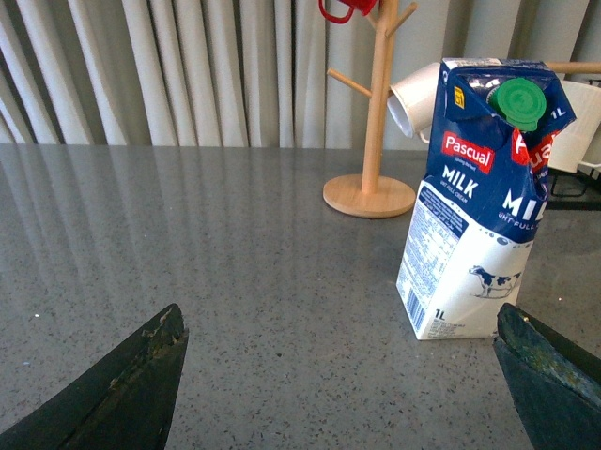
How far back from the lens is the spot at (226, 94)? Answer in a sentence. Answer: The camera sees the spot at (226, 94) at a depth of 68.5 cm.
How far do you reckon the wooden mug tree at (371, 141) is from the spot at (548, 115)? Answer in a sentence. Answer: The vector from the wooden mug tree at (371, 141) to the spot at (548, 115) has a length of 27.6 cm.
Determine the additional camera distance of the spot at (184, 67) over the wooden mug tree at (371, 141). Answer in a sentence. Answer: The difference in camera distance, the spot at (184, 67) minus the wooden mug tree at (371, 141), is 18.3 cm.
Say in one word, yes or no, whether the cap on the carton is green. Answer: Yes
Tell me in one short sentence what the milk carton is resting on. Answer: The milk carton is on the dark speckled tabletop.
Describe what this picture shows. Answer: A carton and a wooden stand holding mugs are on a dark speckled surface, with a pale curtain behind and dark gripper fingers at the lower edges.
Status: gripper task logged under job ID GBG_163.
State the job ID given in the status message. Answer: GBG_163
